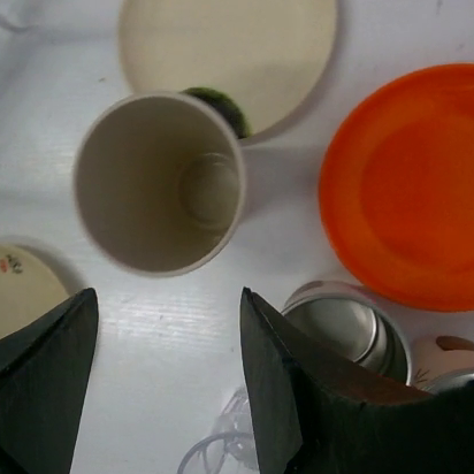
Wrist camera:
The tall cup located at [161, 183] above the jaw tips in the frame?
yes

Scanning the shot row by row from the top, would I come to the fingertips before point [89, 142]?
no

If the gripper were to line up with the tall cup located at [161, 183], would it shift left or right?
left

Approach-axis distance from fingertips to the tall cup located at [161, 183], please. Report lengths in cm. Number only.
15.2

